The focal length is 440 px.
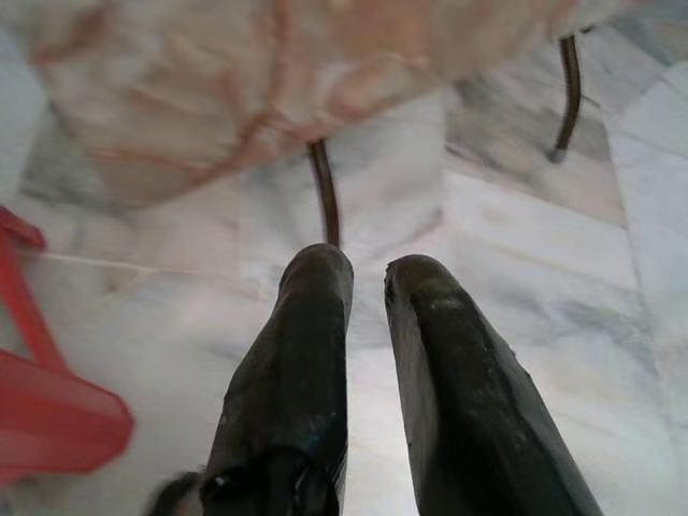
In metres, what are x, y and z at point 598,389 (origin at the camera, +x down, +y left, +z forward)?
(0.190, -0.358, 0.602)

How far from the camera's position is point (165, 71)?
0.904 ft

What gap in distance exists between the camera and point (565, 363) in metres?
0.613

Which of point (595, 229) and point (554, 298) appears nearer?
point (554, 298)

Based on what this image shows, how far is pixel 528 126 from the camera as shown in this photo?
0.826m

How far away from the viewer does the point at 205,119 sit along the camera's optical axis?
323mm

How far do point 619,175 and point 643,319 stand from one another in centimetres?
28.7

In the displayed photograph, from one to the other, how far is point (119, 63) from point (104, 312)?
1.325ft

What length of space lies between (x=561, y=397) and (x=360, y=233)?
0.362 meters

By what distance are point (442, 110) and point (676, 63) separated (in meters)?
0.596

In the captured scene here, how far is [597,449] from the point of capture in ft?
1.854

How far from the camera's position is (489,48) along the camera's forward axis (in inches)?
18.21

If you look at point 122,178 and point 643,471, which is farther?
point 643,471

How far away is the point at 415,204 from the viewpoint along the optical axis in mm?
712

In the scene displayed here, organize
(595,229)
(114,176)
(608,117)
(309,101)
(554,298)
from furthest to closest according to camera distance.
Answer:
(608,117)
(595,229)
(554,298)
(309,101)
(114,176)

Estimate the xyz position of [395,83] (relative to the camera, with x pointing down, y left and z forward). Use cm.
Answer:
(-16.3, -5.1, 41.6)

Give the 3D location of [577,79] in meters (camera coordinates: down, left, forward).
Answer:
(-0.283, -0.383, 0.699)

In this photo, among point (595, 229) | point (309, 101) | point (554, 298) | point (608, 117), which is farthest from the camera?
point (608, 117)

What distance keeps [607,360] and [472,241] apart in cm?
25.8

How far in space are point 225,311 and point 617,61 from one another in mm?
978

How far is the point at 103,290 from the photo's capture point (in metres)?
0.579

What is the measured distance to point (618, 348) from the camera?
63.5cm

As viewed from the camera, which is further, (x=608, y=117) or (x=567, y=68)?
(x=608, y=117)
